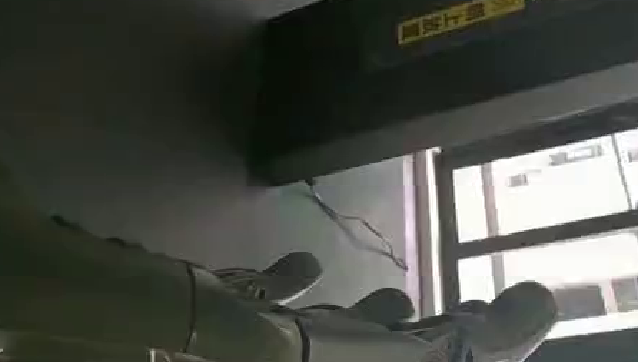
How far apart are the point at (170, 83) and the point at (203, 2) in real space, point to point?
A: 2.4 inches B: 3.5 inches
Answer: B
What distance is the point at (349, 17) from the camera at?
A: 9.3 inches B: 13.3 inches C: 18.9 inches
Answer: C
Say how far the point at (557, 16) is from the point at (408, 13).
A: 9.3 inches B: 4.4 inches
Answer: B
